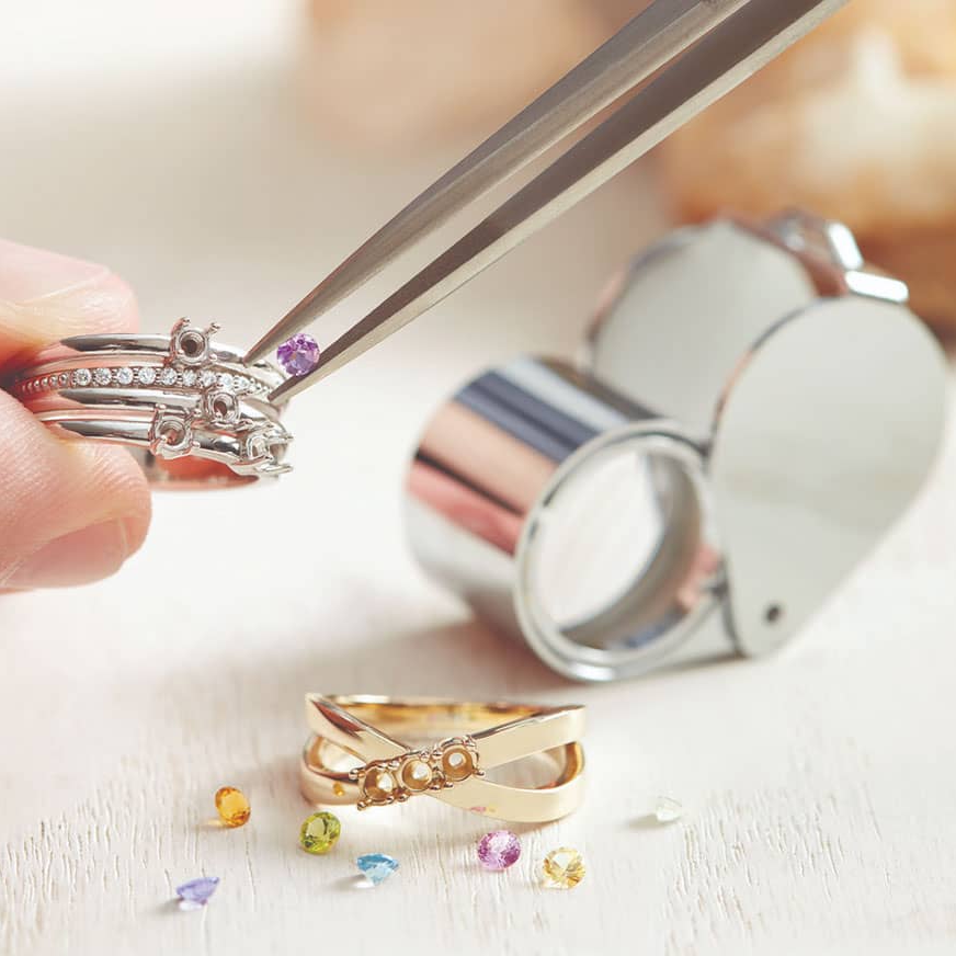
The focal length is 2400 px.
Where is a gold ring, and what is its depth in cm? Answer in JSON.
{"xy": [444, 755], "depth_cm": 16.4}
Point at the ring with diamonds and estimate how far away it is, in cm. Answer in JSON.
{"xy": [162, 403], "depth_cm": 16.1}
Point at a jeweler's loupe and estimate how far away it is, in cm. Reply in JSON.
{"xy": [684, 454], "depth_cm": 18.1}
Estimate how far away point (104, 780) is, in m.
0.170
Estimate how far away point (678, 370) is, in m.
0.202
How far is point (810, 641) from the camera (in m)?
0.188
